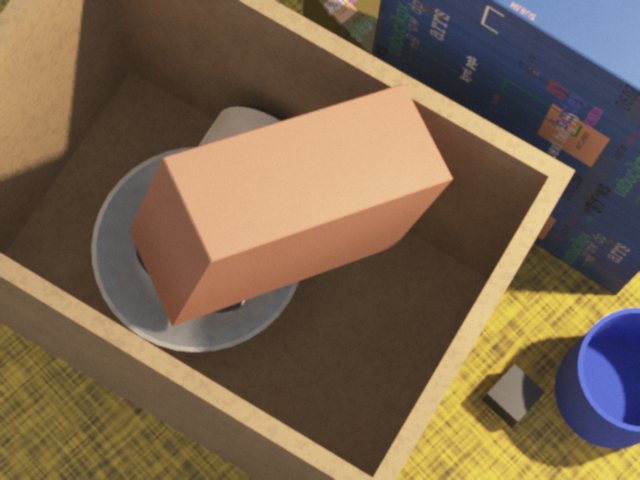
Which one's nearer, the block at <513, 396> or the point at <619, 60>?
=> The point at <619, 60>
I'm trying to figure out if the box at <285, 202> or the point at <254, 85> is closer to the camera. Which?
=> The box at <285, 202>
How far is the point at <619, 60> away from the point at <369, 0> (m)?
=> 0.267 m
Give me the range from the camera to the point at <369, 0>. [m]
=> 0.937 m
From the camera, how far is the point at <187, 363> (m)?
=> 0.940 m
